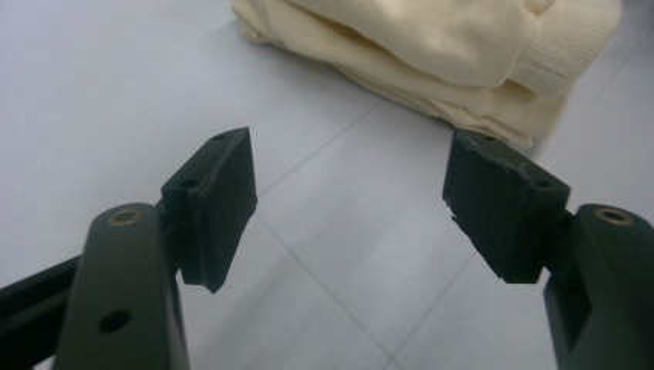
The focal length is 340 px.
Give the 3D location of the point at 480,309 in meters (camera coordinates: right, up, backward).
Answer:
(0.069, -0.056, -0.150)

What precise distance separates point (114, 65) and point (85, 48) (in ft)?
0.076

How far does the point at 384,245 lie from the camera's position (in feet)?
0.525

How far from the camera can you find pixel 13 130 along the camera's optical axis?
0.167 m

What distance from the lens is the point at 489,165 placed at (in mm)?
89

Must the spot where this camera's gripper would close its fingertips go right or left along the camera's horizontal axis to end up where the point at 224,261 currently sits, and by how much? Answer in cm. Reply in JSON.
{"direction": "left", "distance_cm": 3.1}

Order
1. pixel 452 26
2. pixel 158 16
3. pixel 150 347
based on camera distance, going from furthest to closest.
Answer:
pixel 158 16, pixel 452 26, pixel 150 347

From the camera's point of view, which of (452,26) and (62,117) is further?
(62,117)

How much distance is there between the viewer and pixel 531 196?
76mm

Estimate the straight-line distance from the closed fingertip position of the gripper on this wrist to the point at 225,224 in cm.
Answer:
4.0

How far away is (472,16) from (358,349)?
5.83 inches

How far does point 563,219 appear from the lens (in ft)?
0.257

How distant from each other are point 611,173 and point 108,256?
0.811 feet

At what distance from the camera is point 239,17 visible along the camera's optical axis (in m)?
0.205

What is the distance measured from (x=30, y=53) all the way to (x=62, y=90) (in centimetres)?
3.7

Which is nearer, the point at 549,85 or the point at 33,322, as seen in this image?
the point at 33,322

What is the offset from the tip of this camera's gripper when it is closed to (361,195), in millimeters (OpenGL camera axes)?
(13, -10, -64)

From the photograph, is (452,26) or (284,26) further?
(284,26)

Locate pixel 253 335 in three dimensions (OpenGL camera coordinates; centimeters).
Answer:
(-3.0, -6.1, -13.5)

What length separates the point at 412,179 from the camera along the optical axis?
0.179m

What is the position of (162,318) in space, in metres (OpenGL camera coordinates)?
(-0.025, -0.021, -0.051)

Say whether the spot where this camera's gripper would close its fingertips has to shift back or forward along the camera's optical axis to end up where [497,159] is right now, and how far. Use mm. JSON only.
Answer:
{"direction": "back", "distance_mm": 20}

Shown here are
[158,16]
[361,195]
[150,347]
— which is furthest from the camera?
[158,16]

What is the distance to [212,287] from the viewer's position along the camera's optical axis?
0.084 meters

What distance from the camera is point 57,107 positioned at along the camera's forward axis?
0.579ft

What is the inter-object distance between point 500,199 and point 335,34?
0.439 ft
